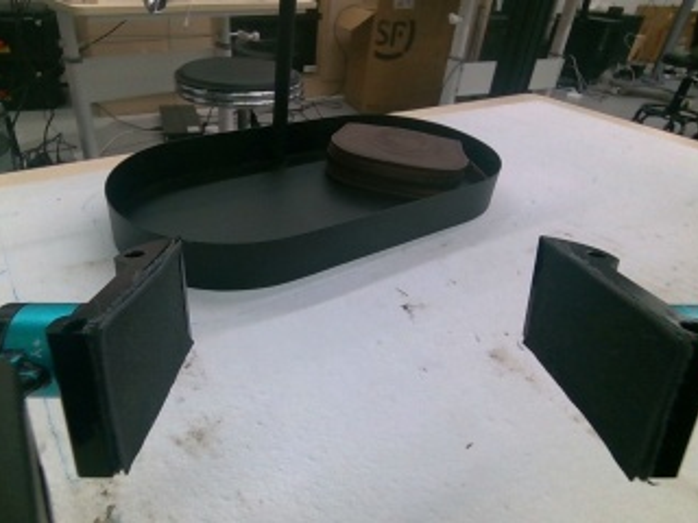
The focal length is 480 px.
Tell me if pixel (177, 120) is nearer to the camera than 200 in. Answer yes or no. yes
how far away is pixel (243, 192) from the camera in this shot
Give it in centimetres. Roughly 35.2 cm.
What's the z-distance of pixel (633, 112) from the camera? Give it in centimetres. Around 334.7 cm.
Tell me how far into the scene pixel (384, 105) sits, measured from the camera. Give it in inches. 107.8 in.
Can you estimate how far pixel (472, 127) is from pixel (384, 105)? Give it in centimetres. Best guess: 231.6 cm.
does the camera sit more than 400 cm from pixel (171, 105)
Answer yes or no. no
